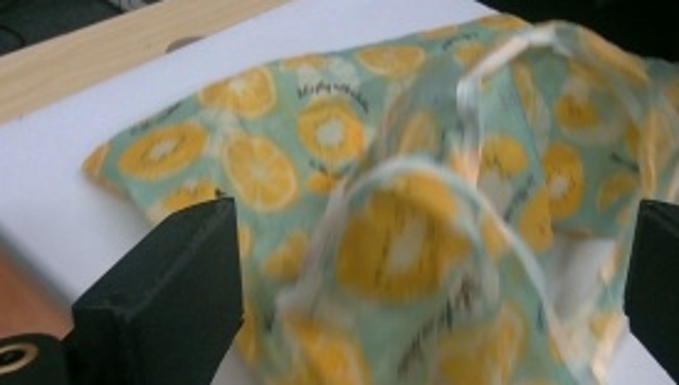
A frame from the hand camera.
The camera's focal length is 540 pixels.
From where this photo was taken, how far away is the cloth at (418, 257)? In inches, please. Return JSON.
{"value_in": 6.1}
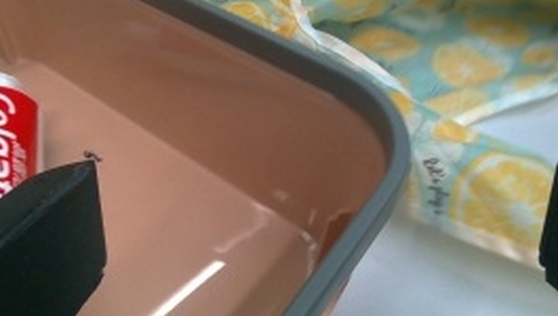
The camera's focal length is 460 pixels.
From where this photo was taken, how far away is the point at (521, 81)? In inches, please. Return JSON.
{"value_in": 11.8}
